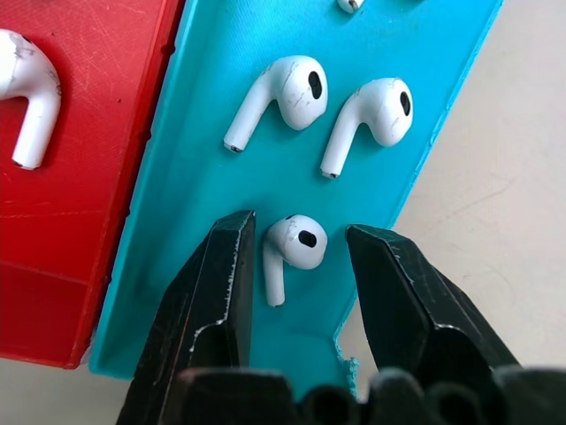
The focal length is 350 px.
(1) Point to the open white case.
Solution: Not in the image.
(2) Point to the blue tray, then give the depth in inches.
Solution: x=425, y=96, 3.9 inches
